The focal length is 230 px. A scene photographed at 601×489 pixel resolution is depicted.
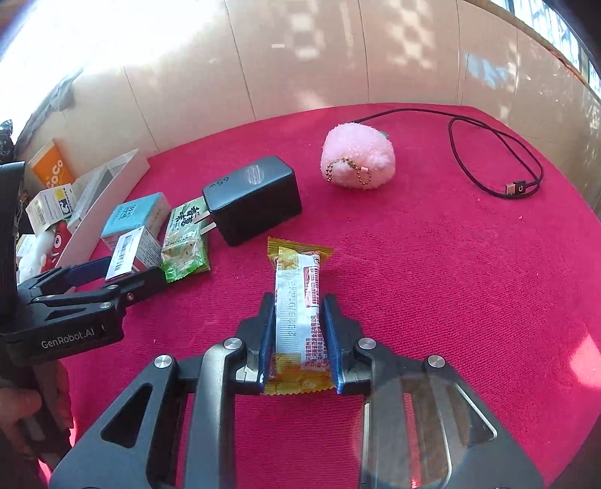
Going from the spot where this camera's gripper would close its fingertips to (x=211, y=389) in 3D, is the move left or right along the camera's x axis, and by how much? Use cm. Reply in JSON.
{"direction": "left", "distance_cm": 2.7}

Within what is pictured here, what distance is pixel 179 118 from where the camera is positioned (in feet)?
1.053

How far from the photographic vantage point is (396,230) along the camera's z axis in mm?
154

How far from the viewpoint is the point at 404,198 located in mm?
172

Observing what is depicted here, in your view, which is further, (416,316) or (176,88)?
(176,88)

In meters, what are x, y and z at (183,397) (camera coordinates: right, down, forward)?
(-0.041, 0.054, 0.063)

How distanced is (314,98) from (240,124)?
0.132m

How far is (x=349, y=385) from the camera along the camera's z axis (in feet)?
0.213

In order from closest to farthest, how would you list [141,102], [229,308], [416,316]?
[416,316] < [229,308] < [141,102]

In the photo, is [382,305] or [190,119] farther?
[190,119]

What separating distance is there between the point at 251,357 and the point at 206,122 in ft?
1.277

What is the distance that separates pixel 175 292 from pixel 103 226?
0.638ft

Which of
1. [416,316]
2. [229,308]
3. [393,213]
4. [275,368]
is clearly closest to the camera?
[275,368]

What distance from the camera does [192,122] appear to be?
330 millimetres

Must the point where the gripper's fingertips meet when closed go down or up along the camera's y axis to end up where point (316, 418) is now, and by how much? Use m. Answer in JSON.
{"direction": "down", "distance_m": 0.048}

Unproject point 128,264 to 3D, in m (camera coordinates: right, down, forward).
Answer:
(-0.122, 0.013, 0.135)

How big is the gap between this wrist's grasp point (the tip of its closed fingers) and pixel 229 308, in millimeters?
45

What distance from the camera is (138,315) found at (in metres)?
0.145

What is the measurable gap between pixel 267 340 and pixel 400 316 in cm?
7.6

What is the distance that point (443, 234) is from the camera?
14.4 centimetres

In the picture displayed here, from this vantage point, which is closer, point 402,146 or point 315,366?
point 315,366

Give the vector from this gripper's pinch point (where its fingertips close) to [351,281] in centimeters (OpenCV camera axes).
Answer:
(3.1, -1.5, 0.7)

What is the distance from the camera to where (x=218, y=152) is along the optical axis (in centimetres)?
29.0

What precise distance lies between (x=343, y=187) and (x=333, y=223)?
0.043 m

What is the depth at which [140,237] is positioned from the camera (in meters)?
0.152

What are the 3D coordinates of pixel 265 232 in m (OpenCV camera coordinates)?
(-0.025, -0.010, 0.175)

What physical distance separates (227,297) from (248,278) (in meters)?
0.019
